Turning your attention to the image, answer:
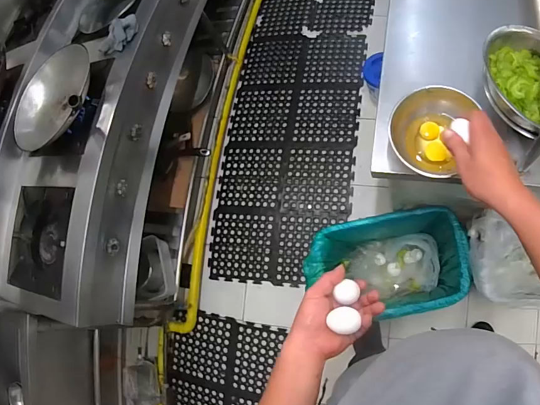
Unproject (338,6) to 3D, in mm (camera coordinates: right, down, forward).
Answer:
(283, -985, 1742)

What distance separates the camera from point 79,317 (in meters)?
0.876

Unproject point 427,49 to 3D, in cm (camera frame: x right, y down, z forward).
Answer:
(30.0, -31.9, 69.4)

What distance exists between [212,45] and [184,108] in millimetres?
296

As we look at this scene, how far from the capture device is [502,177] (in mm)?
415

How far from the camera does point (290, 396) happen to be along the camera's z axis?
1.483ft

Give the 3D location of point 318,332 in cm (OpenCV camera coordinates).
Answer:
(6.5, 18.6, 53.0)

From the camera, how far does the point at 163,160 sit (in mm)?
1449

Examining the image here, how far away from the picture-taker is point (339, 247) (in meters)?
1.156

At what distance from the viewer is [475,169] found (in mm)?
442

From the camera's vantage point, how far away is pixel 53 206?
98.7 centimetres

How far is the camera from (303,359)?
1.651 ft

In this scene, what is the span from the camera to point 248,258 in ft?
5.165
